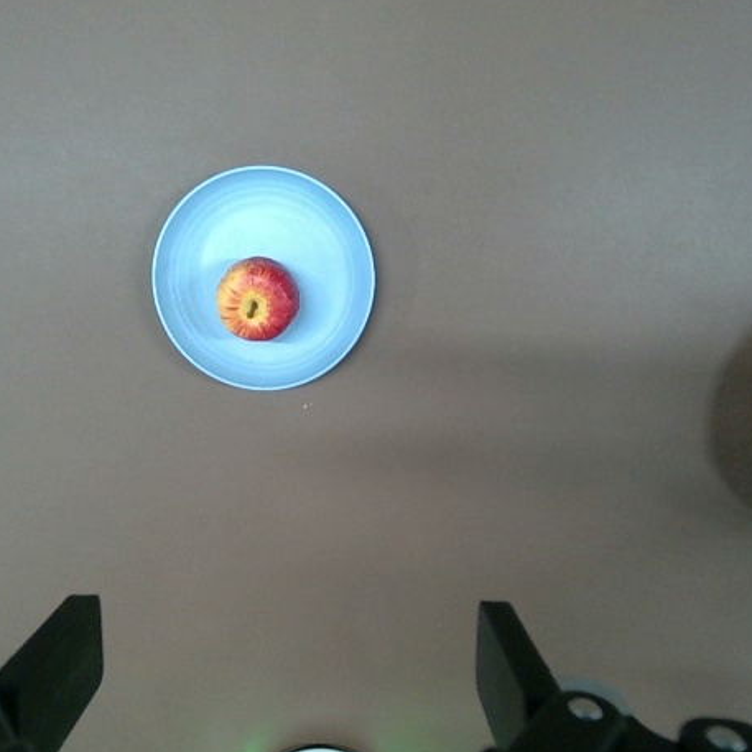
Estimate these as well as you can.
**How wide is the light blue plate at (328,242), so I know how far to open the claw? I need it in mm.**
Approximately 202 millimeters

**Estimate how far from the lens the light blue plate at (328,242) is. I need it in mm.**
Approximately 583 millimeters

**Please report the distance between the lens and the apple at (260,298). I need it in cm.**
Approximately 53.8 centimeters

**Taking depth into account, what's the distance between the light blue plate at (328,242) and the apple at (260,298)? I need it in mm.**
Approximately 93 millimeters

